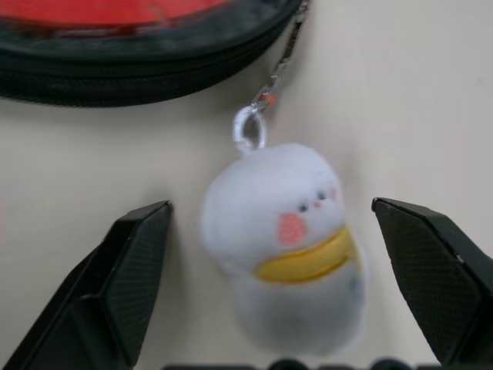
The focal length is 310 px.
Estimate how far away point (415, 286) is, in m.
0.079
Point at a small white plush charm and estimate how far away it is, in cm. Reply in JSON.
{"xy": [276, 234], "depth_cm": 8.3}
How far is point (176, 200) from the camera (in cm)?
10.1
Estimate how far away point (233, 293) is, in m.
0.101
